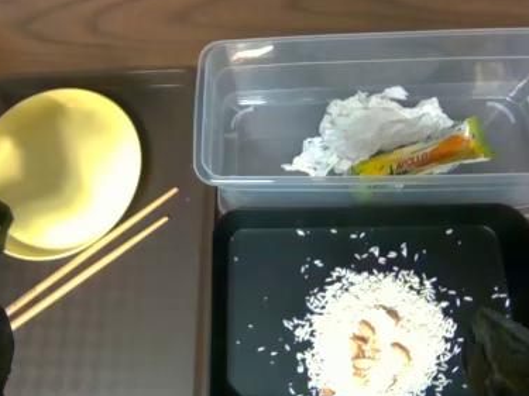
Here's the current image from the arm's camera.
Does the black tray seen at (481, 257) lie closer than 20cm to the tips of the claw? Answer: no
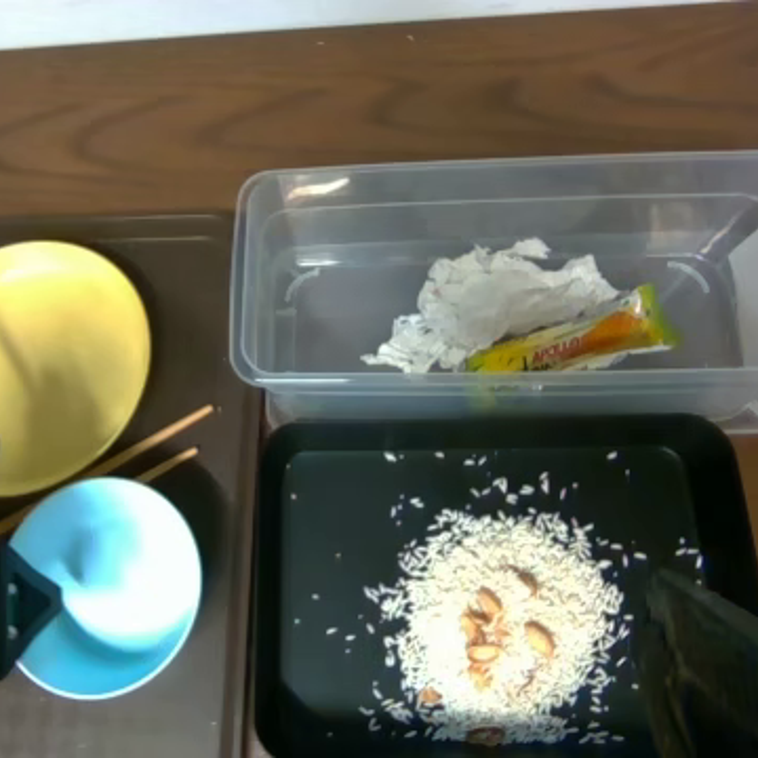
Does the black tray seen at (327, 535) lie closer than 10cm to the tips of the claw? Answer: no
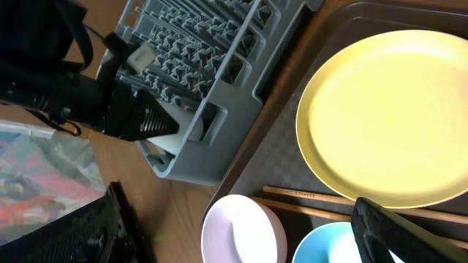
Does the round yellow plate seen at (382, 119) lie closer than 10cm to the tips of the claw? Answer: no
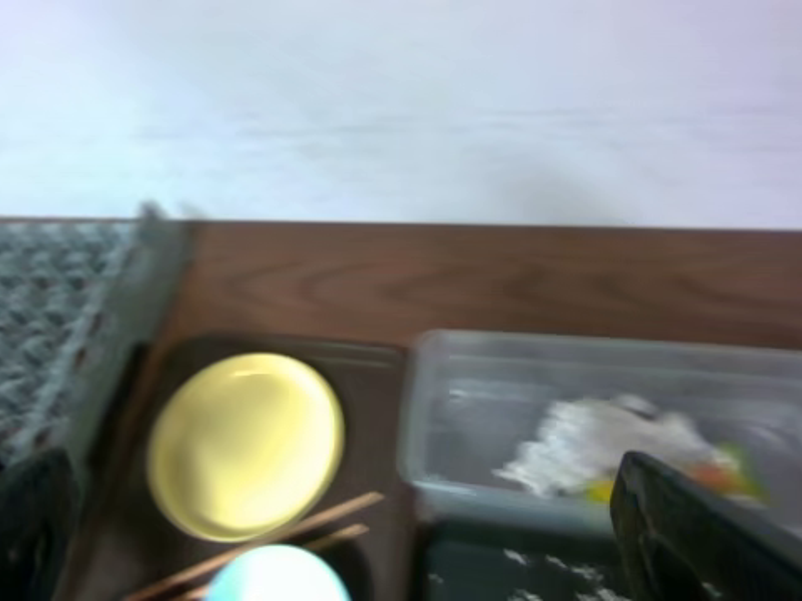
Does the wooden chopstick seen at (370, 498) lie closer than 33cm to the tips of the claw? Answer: no
